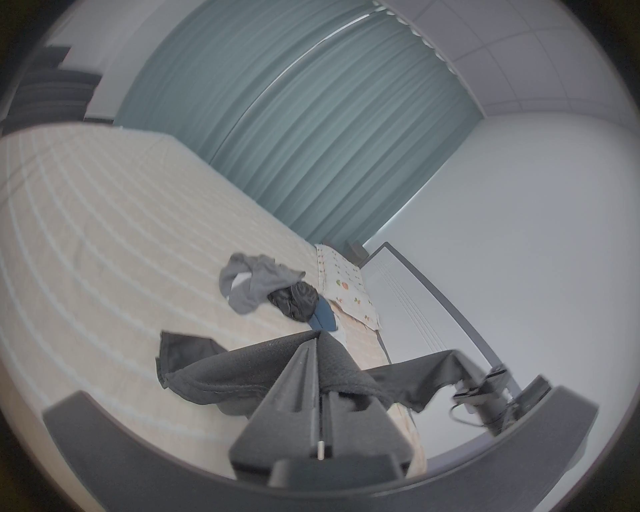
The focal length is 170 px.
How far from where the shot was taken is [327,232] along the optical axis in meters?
1.731

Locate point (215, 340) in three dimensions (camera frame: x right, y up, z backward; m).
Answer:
(-0.232, -0.190, -0.328)

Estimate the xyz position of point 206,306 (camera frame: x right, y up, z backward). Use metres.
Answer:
(-0.279, -0.127, -0.371)

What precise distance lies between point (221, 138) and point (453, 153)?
2330mm

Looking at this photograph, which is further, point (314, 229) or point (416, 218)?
point (314, 229)

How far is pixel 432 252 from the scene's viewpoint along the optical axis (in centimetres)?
101.7

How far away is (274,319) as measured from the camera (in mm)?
516

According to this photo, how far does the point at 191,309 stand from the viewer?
33.4 centimetres

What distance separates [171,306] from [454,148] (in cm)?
244.1

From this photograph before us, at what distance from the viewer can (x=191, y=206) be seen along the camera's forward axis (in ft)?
1.945

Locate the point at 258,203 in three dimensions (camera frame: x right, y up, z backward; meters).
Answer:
(-0.563, 0.489, -1.525)

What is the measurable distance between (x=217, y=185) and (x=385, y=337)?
1.350 metres

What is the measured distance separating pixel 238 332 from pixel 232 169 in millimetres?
1499

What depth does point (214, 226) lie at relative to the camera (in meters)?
0.629

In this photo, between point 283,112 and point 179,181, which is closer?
point 179,181

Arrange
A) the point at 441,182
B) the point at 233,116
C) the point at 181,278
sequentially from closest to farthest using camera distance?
1. the point at 181,278
2. the point at 233,116
3. the point at 441,182

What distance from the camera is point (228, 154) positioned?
51.32 inches

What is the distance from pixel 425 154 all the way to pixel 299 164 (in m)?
1.266

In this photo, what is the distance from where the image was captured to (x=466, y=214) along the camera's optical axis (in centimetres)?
93.3

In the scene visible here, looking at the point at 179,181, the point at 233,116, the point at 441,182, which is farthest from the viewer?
the point at 441,182

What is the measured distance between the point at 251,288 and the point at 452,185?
1679 millimetres

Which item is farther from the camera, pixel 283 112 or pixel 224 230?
pixel 283 112

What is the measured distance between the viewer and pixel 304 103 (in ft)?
3.836
